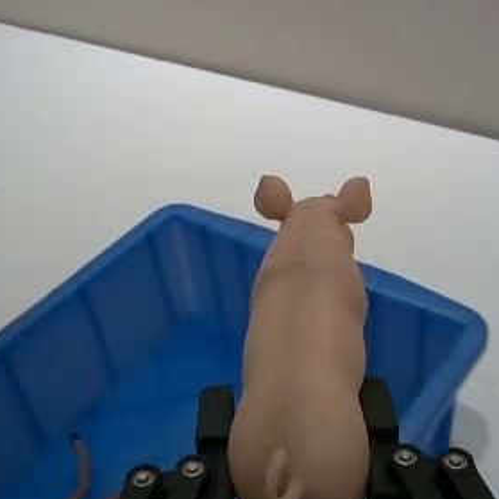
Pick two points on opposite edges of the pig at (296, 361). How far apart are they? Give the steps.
Physical span ≈ 2.7 cm
Opposite edges: (243, 361), (363, 362)
Span in pixels = √((363 - 243)² + (362 - 361)²) = 120 px
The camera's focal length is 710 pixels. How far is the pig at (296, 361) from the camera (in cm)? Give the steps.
Distance = focal length · physical span / span in pixels = 710 · 2.7 / 120 = 16.0 cm
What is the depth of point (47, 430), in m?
0.33
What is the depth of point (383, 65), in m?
0.55
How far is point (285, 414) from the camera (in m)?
0.15
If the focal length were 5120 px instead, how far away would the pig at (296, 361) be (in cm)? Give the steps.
Distance = focal length · physical span / span in pixels = 5120 · 2.7 / 120 = 115.2 cm
